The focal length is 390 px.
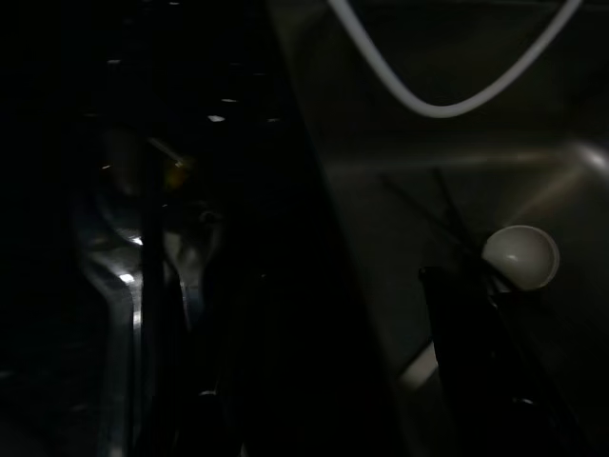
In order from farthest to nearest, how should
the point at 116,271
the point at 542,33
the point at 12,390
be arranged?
the point at 542,33 > the point at 116,271 > the point at 12,390

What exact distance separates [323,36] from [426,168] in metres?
0.24

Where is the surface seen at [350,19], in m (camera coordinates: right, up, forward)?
(0.030, 0.149, 0.275)

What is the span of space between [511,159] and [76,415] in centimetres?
53.5

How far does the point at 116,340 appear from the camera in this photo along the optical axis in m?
0.10

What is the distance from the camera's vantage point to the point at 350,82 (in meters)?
0.33

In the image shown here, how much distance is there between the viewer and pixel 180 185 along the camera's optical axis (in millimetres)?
129

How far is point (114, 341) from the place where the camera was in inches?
4.02

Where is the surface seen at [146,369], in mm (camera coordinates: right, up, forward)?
(-40, -35, 95)

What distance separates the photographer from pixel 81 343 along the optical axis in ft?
0.33

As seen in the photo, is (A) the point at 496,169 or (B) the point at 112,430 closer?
(B) the point at 112,430

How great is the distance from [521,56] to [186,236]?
0.40 meters

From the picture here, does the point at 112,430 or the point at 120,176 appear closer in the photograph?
the point at 112,430

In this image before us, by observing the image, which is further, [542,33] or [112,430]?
[542,33]

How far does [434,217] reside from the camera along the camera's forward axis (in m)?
0.45

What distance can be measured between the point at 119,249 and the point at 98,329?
0.96 inches

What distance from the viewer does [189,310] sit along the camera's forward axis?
10.7cm

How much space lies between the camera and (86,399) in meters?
0.10

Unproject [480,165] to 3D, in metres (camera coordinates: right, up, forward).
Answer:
(0.217, 0.079, 0.487)

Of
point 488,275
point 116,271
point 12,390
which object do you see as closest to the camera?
point 12,390

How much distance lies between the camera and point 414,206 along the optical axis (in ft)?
1.46

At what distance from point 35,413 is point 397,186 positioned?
40.5 centimetres

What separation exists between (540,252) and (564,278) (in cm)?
5.3
